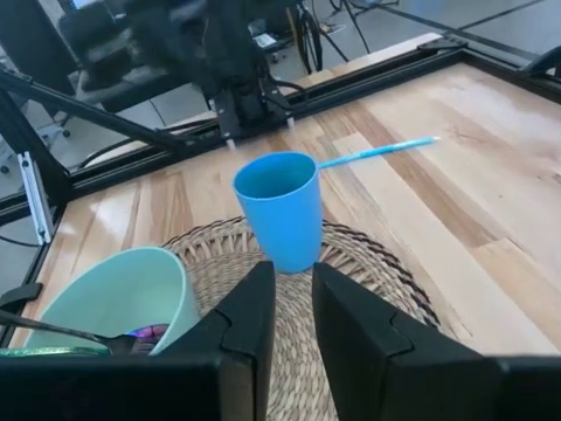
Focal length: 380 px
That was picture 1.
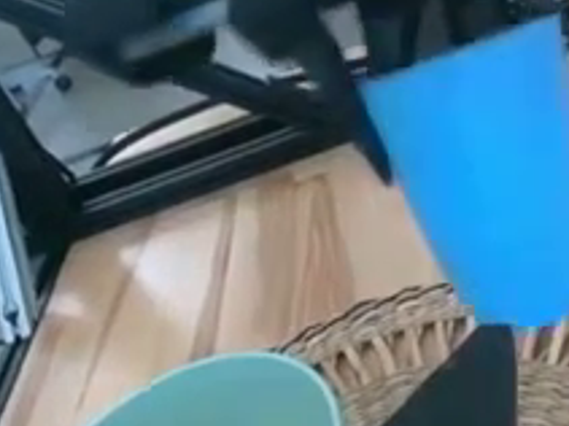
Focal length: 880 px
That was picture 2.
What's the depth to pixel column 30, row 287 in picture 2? 703 mm.
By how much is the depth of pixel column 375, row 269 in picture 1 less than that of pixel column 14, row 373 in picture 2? 261 mm.
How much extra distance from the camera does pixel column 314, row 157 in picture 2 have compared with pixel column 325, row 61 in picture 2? 398 mm.
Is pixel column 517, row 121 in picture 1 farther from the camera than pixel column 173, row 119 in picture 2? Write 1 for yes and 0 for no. 0
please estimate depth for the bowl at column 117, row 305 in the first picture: 353 mm.
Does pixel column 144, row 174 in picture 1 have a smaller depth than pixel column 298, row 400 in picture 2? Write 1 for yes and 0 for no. 0
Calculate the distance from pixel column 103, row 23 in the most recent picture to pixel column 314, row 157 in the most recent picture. 391 mm.
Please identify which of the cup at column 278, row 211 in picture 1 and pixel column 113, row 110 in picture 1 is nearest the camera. The cup at column 278, row 211 in picture 1.
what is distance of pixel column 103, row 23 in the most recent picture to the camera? 326 mm.
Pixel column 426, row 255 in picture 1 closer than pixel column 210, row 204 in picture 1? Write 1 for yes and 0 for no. 1
